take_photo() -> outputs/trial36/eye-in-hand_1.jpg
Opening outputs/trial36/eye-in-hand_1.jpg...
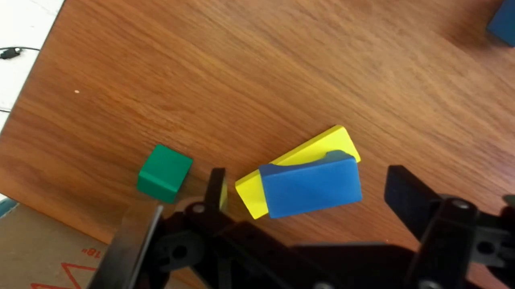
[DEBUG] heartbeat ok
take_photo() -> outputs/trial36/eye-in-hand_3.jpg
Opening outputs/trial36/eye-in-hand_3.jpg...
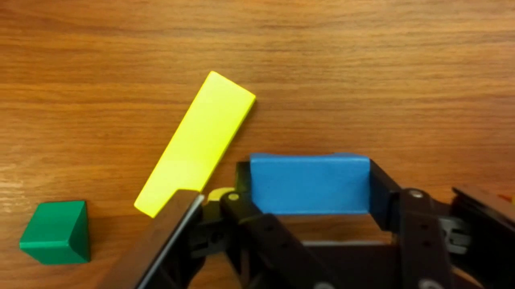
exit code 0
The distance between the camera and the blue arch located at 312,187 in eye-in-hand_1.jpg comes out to nineteen centimetres.
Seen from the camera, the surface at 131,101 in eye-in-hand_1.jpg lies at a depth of twenty-two centimetres.
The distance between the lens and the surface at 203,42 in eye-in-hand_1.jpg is twenty-one centimetres.
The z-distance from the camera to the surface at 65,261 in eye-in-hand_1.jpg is twenty centimetres.
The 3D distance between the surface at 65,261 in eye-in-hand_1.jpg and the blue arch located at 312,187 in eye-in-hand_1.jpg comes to seventeen centimetres.
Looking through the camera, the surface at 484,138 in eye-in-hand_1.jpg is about twenty-four centimetres away.
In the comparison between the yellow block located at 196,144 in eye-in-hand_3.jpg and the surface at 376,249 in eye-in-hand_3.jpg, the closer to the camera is the surface at 376,249 in eye-in-hand_3.jpg.
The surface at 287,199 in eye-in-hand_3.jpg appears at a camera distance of fifteen centimetres.
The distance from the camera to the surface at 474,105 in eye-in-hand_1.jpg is twenty-three centimetres.
